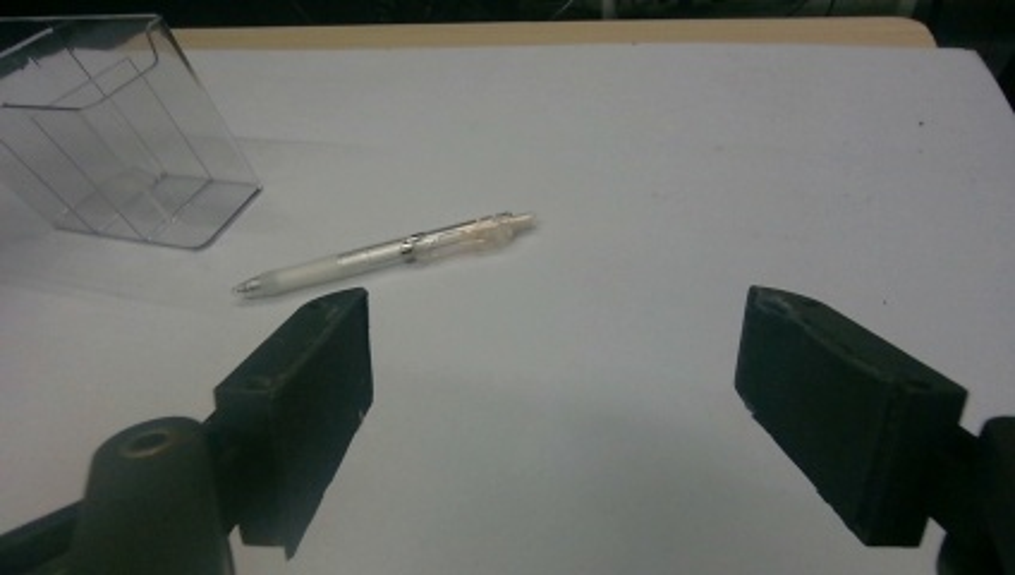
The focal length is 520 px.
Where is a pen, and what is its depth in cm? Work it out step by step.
Pixel: (381, 255)
Endpoints: (235, 288), (534, 222)
Size in pixels = √((534 - 235)² + (288 - 222)²) = 306 px
Physical size ≈ 14.7 cm
Depth = focal length · physical size / size in pixels = 520 · 14.7 / 306 = 25.0 cm
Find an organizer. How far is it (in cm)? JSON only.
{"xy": [113, 132], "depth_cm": 23.3}
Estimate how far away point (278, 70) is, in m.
0.43
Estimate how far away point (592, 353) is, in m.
0.20
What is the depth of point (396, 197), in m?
0.29
